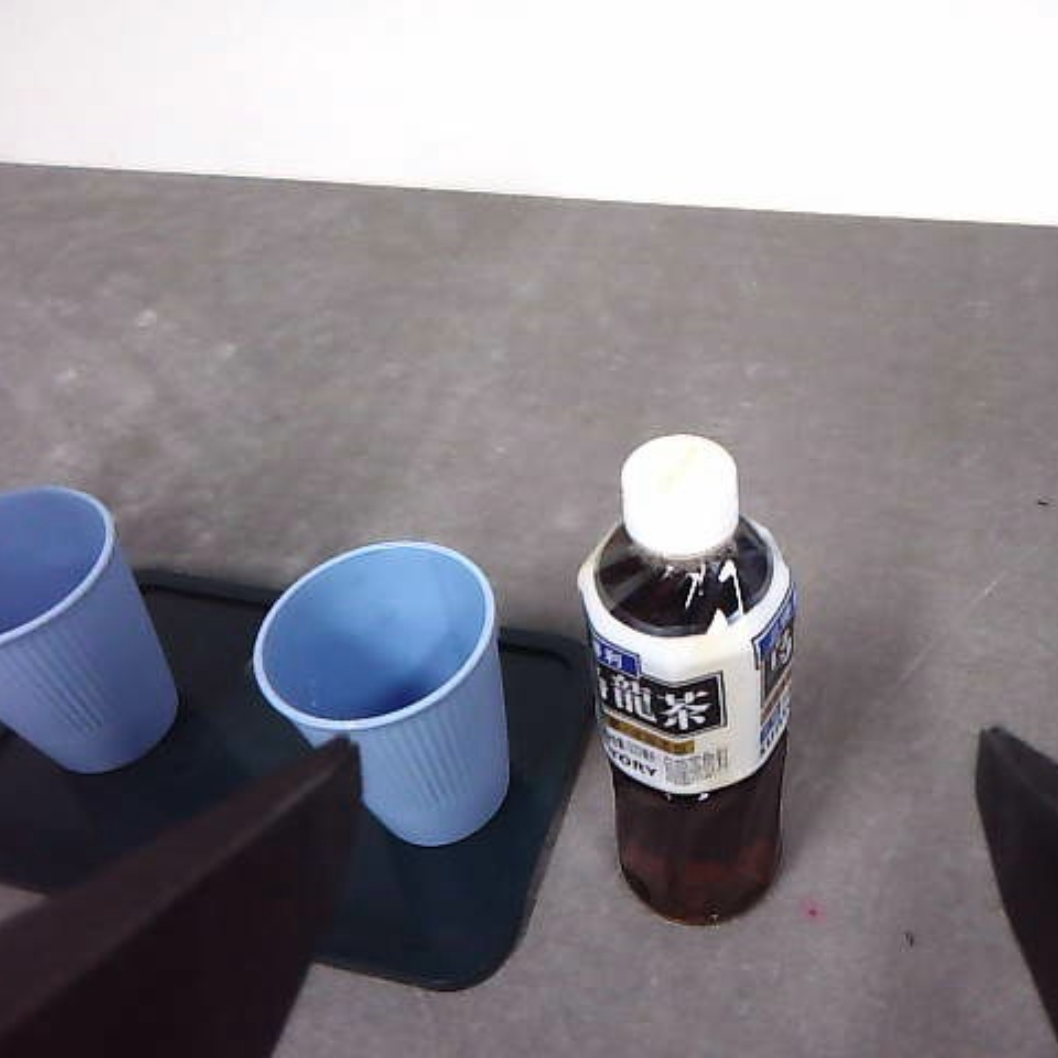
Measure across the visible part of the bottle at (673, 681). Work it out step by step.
Real size ≈ 5.7 cm
Endpoints: (596, 692), (790, 665)
Size in the image = sqrt((790 - 596)^2 + (692 - 665)^2) = 196 px
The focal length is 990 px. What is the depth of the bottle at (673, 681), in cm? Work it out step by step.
Distance from the camera = focal length * real size / size in the image = 990 * 5.7 / 196 = 28.8 cm
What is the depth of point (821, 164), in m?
0.707
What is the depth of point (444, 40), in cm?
69.5
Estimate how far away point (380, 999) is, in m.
0.363
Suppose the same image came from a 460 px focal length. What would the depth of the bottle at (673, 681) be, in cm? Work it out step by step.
Distance from the camera = focal length * real size / size in the image = 460 * 5.7 / 196 = 13.4 cm
